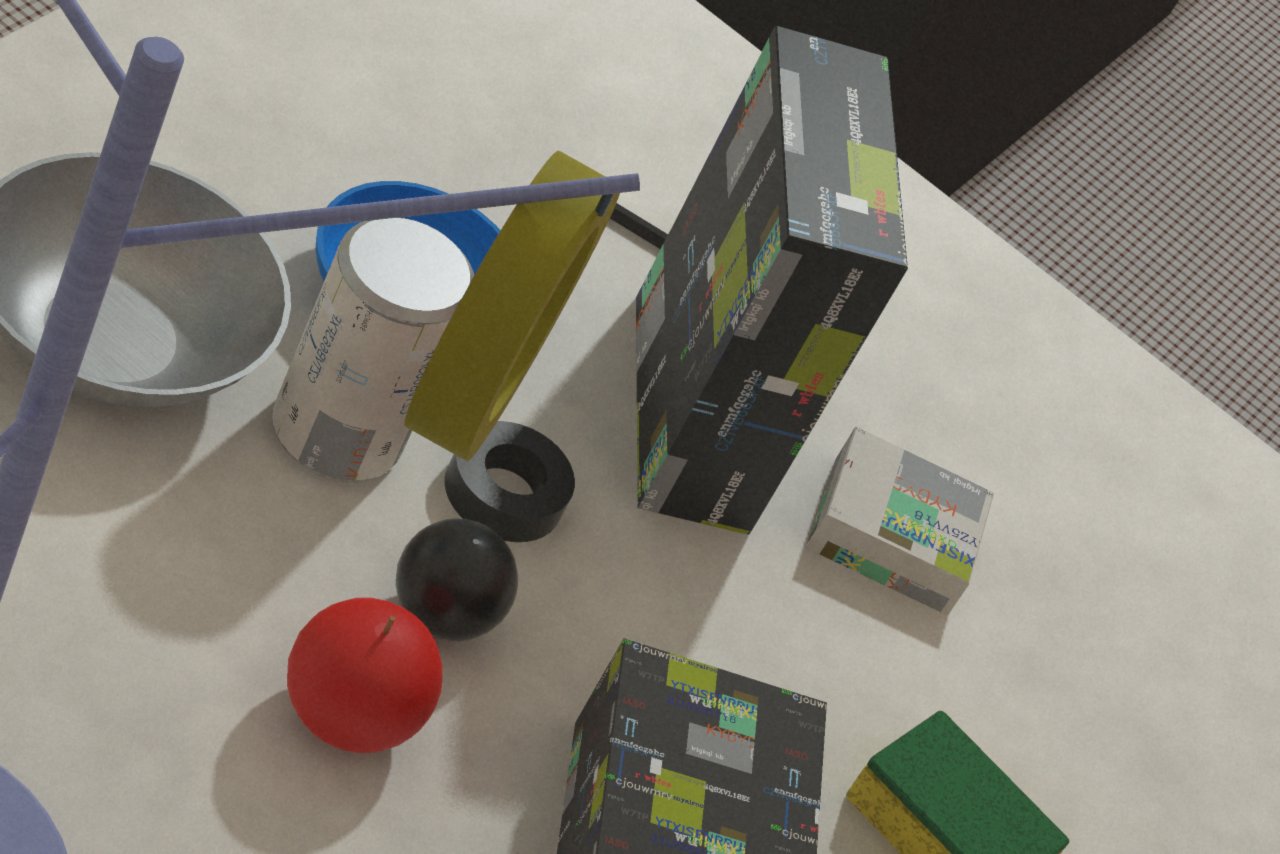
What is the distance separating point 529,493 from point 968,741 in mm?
246

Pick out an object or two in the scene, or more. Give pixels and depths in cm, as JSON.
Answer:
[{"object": "ball", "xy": [457, 579], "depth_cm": 141.5}]

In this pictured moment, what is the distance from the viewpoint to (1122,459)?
171.1cm

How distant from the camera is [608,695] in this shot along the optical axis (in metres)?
1.40

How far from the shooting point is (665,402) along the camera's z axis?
1.55 m

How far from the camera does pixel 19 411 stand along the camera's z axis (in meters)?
1.05

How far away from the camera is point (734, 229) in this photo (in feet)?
4.94

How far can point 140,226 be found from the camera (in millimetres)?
1533

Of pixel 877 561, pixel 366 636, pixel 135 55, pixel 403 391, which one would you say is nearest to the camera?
pixel 135 55

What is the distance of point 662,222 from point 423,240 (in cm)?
28.4

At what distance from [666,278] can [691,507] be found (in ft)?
0.42

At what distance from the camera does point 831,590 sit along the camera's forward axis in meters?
1.56

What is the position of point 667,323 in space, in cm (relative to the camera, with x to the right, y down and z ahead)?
(1.4, -5.2, 158.3)

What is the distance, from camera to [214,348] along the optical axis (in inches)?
59.42

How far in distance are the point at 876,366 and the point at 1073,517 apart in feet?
0.44

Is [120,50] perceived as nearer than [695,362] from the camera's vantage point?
No

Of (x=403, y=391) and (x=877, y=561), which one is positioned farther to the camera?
(x=877, y=561)

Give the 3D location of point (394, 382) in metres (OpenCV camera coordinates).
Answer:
(-0.114, -0.021, 1.444)
